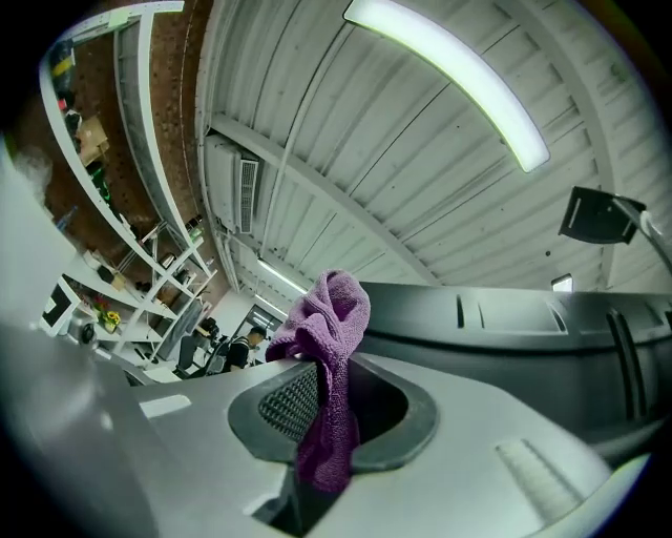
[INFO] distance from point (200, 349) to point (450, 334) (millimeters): 5765
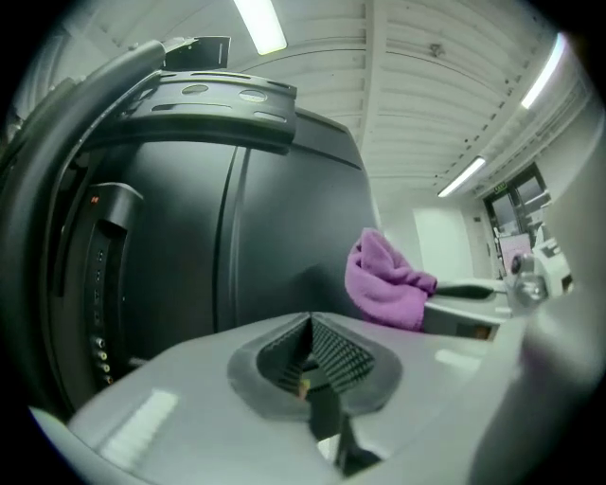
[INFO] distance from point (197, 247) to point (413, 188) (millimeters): 3673
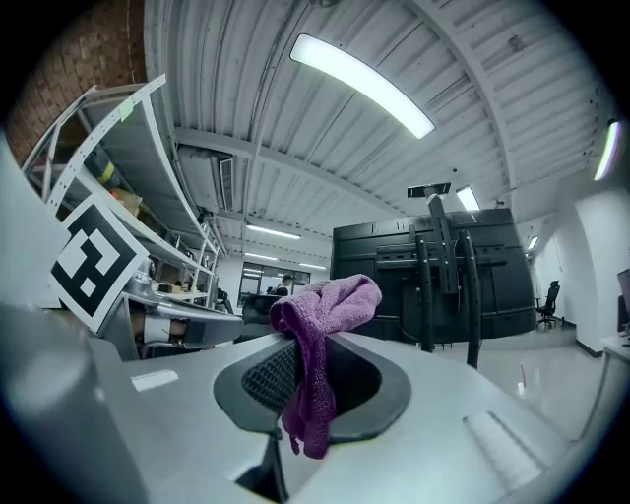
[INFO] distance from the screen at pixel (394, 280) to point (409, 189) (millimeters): 530
